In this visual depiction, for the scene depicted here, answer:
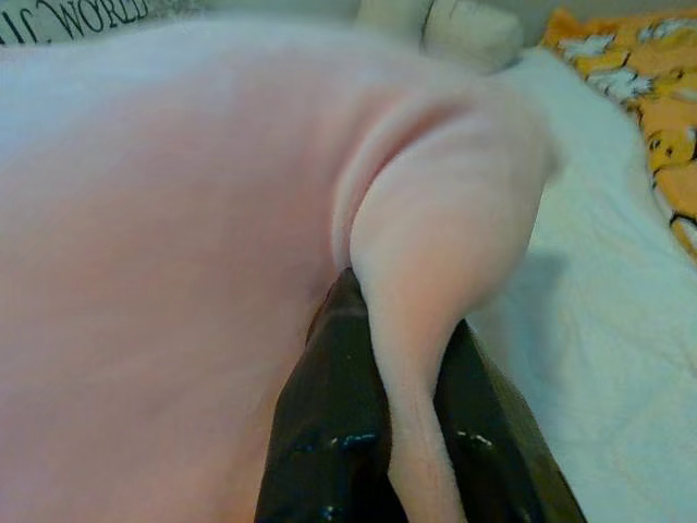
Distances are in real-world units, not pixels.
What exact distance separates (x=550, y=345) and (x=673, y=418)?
0.082m

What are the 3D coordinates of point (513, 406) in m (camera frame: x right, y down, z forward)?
(0.023, 0.020, 0.060)

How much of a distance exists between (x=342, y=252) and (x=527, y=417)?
53 mm

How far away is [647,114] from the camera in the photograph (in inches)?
23.99

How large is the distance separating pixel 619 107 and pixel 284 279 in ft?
2.443

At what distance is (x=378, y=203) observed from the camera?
0.092 m

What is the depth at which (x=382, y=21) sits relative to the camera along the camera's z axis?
0.951 meters

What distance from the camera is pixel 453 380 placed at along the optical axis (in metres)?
0.061

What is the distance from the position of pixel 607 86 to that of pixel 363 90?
31.99 inches

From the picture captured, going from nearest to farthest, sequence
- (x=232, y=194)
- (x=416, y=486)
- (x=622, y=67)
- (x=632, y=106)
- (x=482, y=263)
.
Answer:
1. (x=416, y=486)
2. (x=482, y=263)
3. (x=232, y=194)
4. (x=632, y=106)
5. (x=622, y=67)

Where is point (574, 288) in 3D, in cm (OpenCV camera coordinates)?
(19.0, 2.4, 36.7)

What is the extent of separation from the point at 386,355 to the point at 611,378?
0.962 ft

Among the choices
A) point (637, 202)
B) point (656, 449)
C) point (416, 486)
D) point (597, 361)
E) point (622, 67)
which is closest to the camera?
point (416, 486)

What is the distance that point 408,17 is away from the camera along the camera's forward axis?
93.8 cm

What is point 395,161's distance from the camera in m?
0.102

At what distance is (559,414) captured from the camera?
27.8cm

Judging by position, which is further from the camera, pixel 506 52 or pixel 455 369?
pixel 506 52

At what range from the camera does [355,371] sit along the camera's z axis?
60 mm

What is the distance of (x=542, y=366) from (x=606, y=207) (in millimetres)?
235

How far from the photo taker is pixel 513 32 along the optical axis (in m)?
0.925

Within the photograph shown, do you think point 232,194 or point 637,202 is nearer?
point 232,194

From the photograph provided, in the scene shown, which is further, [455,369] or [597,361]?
[597,361]

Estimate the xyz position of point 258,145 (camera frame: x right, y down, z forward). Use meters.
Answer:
(-0.021, -0.027, 0.107)
